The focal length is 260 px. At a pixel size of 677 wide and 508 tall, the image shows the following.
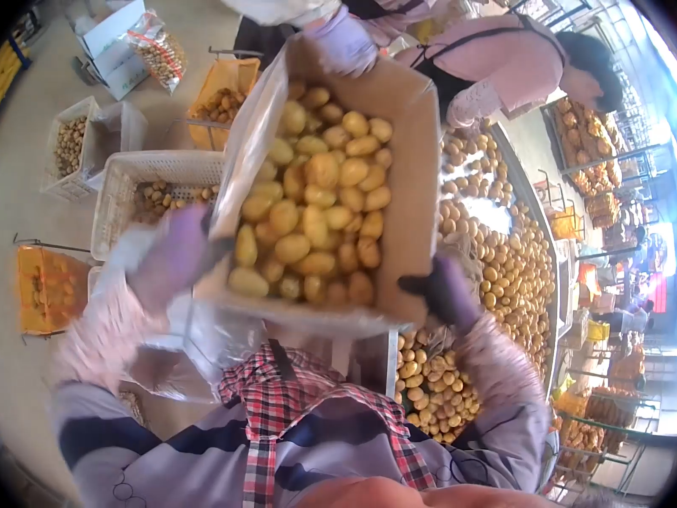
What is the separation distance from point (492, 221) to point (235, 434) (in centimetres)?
96.8

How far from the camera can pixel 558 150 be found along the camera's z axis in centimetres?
216.1

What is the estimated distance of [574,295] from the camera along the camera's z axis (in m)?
1.930

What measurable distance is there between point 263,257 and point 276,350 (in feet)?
1.033

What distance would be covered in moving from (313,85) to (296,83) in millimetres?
30

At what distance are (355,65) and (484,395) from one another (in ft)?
1.671

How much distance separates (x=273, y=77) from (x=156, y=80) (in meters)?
1.504

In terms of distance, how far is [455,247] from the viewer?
23.63 inches

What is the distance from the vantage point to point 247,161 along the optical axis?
0.848 feet

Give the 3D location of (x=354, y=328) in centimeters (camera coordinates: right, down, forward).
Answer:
(1.8, 8.4, 28.4)

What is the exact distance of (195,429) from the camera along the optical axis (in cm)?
19.4

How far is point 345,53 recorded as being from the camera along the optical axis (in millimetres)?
280

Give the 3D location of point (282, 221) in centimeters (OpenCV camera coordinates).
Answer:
(-7.9, -4.6, 36.3)

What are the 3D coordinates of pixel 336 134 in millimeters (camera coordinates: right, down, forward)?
(-4, -216, 434)

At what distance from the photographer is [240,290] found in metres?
0.372

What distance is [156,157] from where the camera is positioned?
65.6 cm

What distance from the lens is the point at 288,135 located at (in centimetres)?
39.9
